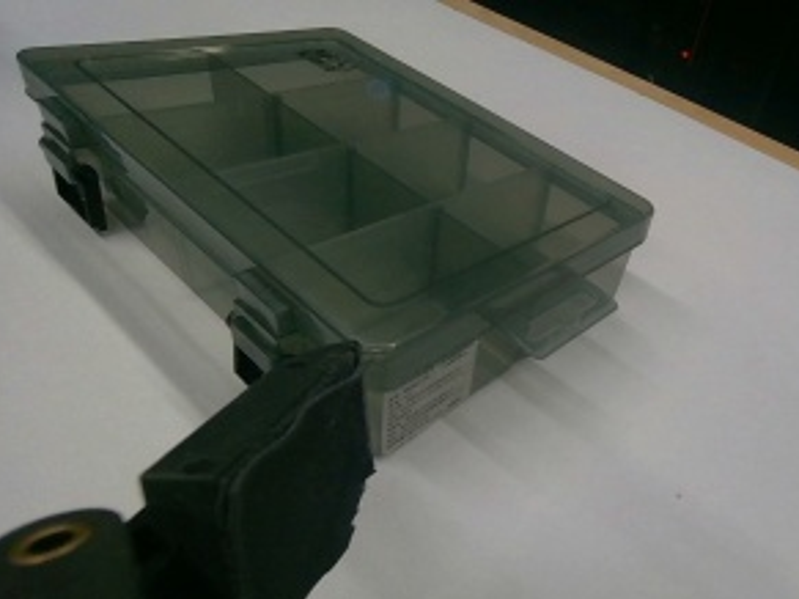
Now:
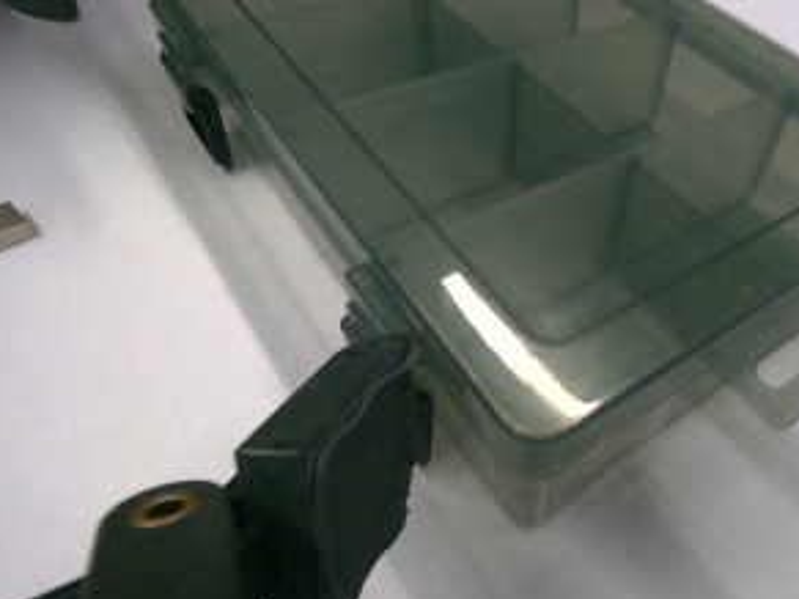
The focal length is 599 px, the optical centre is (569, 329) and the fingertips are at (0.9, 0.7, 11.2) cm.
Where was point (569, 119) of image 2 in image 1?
[393, 183]
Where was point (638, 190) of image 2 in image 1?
[445, 229]
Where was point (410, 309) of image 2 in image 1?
[288, 293]
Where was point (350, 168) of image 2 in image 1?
[232, 211]
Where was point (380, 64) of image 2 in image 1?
[241, 148]
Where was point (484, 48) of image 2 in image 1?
[325, 138]
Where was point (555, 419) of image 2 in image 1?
[388, 341]
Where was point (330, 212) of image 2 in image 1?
[219, 240]
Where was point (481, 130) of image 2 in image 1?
[327, 194]
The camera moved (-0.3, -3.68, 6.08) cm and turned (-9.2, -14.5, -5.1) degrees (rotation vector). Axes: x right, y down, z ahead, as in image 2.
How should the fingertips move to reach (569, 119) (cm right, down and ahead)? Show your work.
Same point in image 1: (393, 183)
Lens distortion: small
With the camera's turn undone = (393, 183) rotated by (9.2, 14.5, 5.1) degrees = (562, 75)
Disparity in y = 75 - 119 = -44 px
Pixels from centre = 75 - 329 = -254 px
Depth = (focal length * move down - pixels from centre * move ahead) / disparity = (599 * (-3.68) - (-254) * 6.08) / (-44) = (-2204.32 - (-1544.32)) / (-44) = -660 / (-44) = 15.0 cm
Right of the camera = (x - centre x) * depth / focal length = (569 - 569) * 15.0 / 599 = 0.0 cm
Down from the camera = (y - centre y) * depth / focal length = (119 - 329) * 15.0 / 599 = -5.3 cm
From the fingertips = (right, down, depth) - fingertips = (0.0, -5.3, 15.0) - (0.9, 0.7, 11.2) = (-0.9, -6.0, 3.8) cm
Between the fingers? no
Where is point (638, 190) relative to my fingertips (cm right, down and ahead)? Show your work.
Same point in image 1: (445, 229)
Lens distortion: small
With the camera's turn undone = (445, 229) rotated by (9.2, 14.5, 5.1) degrees = (610, 125)
Disparity in y = 125 - 190 = -65 px
Pixels from centre = 125 - 329 = -204 px
Depth = (focal length * move down - pixels from centre * move ahead) / disparity = (599 * (-3.68) - (-204) * 6.08) / (-65) = (-2204.32 - (-1240.32)) / (-65) = -964 / (-65) = 14.8 cm
Right of the camera = (x - centre x) * depth / focal length = (638 - 569) * 14.8 / 599 = 1.7 cm
Down from the camera = (y - centre y) * depth / focal length = (190 - 329) * 14.8 / 599 = -3.4 cm
From the fingertips = (right, down, depth) - fingertips = (1.7, -3.4, 14.8) - (0.9, 0.7, 11.2) = (0.8, -4.1, 3.6) cm
Between the fingers? no
